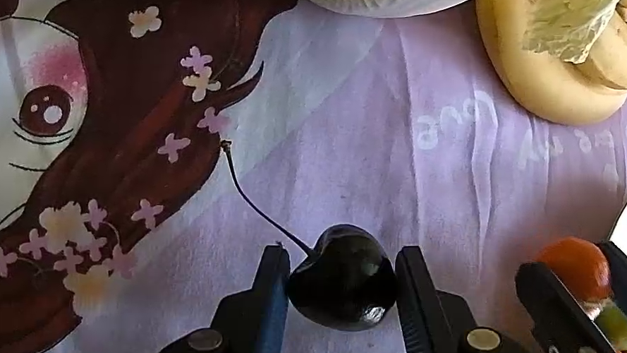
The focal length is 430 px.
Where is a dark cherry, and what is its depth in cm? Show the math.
Location: (345, 282)
Edges: (309, 254), (386, 312)
Size in pixels = √((386 − 309)² + (312 − 254)²) = 96 px
Physical size ≈ 2.6 cm
Distance from the camera = focal length × physical size ÷ size in pixels = 430 × 2.6 ÷ 96 = 11.6 cm
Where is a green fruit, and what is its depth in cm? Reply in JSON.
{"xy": [612, 321], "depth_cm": 18.7}
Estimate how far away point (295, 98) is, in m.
0.163
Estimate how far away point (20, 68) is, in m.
0.122
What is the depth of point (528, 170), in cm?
20.9
